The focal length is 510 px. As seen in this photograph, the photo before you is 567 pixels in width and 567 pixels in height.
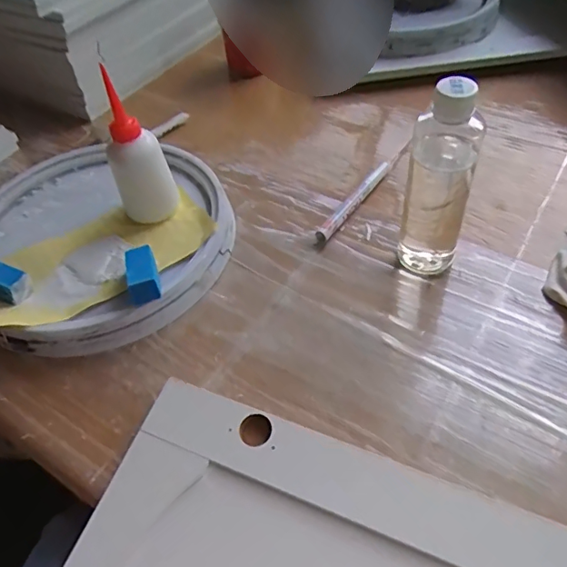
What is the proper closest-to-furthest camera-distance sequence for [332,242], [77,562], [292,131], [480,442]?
[77,562]
[480,442]
[332,242]
[292,131]

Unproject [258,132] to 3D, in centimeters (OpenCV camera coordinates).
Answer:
(-4.2, -25.5, 86.6)

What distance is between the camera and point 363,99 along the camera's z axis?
0.778 m

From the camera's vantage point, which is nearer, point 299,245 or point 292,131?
point 299,245

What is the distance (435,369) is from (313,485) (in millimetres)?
153

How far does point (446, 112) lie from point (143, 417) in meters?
0.347

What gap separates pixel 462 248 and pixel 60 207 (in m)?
0.467

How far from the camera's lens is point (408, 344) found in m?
0.472

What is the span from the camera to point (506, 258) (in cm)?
52.4

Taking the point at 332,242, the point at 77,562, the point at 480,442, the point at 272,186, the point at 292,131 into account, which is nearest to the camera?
the point at 77,562

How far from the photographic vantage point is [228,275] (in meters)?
0.547

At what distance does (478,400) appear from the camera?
430 millimetres

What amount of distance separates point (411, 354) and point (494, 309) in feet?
0.315

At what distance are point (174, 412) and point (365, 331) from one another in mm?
190

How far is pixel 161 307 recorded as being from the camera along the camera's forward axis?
49.6cm

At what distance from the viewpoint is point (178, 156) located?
0.634 meters

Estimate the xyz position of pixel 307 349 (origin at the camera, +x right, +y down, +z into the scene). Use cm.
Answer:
(2.2, 6.1, 47.8)

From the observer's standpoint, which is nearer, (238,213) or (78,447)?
(78,447)

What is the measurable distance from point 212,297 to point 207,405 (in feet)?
0.458

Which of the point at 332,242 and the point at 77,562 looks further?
the point at 332,242

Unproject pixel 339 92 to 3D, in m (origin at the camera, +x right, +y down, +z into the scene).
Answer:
(0.082, -0.282, 0.757)

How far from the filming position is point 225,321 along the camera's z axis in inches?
19.95

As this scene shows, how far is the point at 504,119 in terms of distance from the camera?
2.242ft
